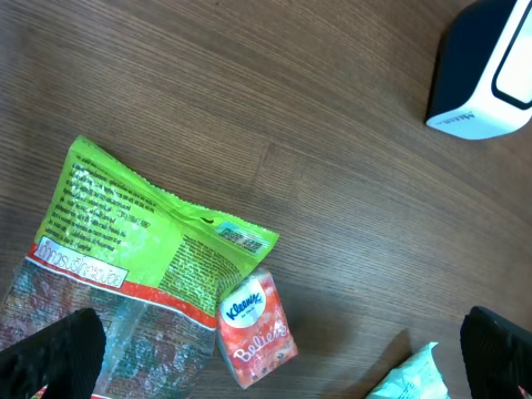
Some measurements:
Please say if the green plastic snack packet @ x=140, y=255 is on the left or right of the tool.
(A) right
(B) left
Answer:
(B)
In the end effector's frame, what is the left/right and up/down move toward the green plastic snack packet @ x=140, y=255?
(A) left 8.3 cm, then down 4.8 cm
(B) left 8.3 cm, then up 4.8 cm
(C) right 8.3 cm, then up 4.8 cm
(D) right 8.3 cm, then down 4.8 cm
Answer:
(A)
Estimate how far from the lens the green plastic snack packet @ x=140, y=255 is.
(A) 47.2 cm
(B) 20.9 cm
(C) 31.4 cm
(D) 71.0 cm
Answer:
(B)
